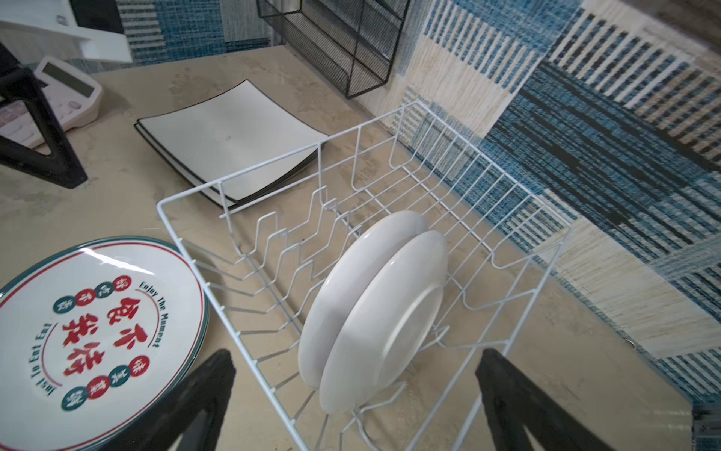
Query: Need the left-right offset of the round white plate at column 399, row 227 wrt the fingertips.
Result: 0.041 meters right.
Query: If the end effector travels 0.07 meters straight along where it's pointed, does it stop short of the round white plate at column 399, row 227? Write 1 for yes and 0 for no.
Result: 1
